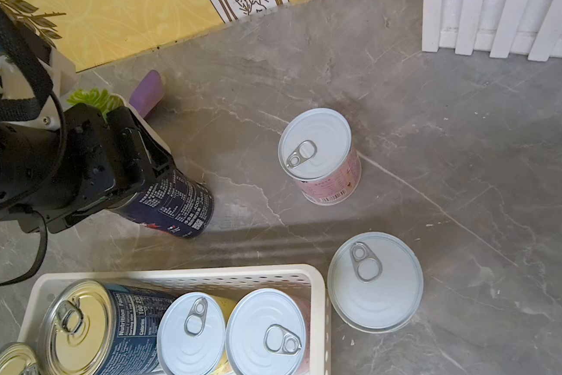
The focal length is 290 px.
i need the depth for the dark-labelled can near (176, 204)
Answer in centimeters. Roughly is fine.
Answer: 31
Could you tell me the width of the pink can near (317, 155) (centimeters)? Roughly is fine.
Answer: 7
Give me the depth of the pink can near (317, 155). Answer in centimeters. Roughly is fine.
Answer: 29
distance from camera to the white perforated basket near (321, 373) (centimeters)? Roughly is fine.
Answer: 21
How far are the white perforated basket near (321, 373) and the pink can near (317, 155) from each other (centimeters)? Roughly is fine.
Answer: 18
